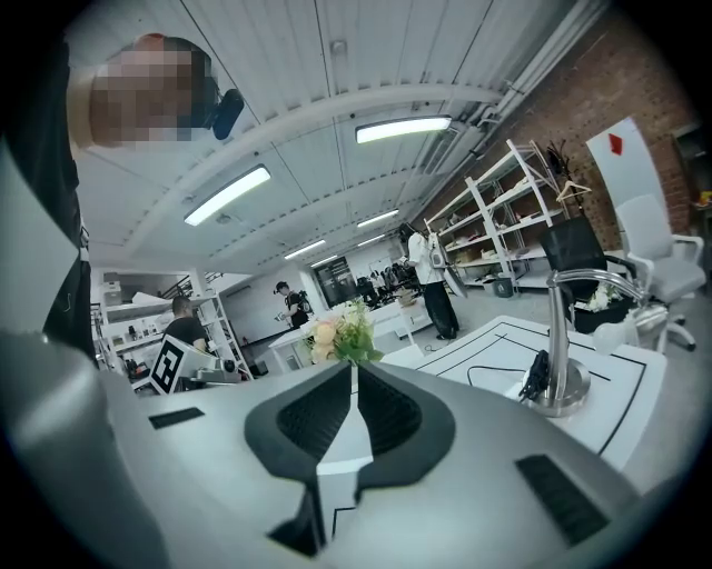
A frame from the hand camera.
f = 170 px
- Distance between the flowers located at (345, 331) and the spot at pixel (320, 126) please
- 2.20 m.
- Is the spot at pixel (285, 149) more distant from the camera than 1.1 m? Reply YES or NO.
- YES.
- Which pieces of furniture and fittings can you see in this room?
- Tables, chairs, shelving units, ceiling lights
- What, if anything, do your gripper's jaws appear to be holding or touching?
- A bunch of flowers
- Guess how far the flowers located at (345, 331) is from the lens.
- 0.29 m.
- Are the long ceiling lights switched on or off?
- Switched on
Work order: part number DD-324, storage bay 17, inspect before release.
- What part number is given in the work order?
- The part number is DD-324.
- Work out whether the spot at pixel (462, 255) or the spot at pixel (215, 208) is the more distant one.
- The spot at pixel (462, 255).
